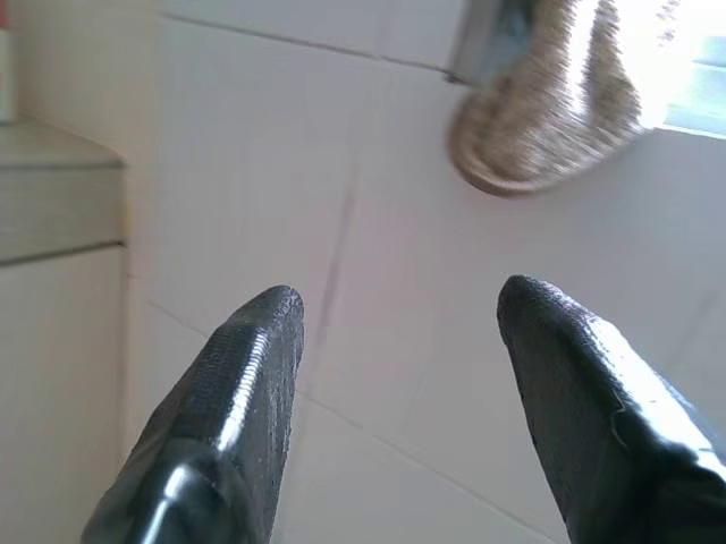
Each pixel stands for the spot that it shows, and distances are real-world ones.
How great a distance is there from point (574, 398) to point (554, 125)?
186 millimetres

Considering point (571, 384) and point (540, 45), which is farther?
point (540, 45)

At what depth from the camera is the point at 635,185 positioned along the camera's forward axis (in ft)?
0.76

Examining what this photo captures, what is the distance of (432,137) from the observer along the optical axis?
0.916ft

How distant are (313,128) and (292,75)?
4.1cm

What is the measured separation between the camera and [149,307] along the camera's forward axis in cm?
46.6

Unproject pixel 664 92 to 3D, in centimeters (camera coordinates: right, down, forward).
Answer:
(13.6, -7.9, 20.8)

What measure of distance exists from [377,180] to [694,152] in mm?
173

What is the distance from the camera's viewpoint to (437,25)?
265mm

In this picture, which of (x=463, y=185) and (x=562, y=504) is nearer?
(x=562, y=504)

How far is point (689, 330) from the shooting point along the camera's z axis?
23.6 centimetres

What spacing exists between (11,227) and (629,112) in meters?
0.40

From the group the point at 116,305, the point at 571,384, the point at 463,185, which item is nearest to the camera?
the point at 571,384

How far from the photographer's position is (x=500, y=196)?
261mm

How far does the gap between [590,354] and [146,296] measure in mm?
464

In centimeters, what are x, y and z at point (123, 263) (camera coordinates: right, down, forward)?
(-22.3, -0.3, 42.4)

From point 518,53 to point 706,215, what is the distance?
4.81 inches

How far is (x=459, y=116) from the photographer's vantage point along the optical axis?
0.27m

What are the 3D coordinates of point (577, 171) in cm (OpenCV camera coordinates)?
(10.6, -4.7, 22.7)

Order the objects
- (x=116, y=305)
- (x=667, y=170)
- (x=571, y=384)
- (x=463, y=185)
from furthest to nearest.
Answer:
(x=116, y=305) > (x=463, y=185) > (x=667, y=170) > (x=571, y=384)

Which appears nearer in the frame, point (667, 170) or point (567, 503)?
point (567, 503)

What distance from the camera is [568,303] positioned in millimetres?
82

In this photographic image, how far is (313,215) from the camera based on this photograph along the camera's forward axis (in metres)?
0.34
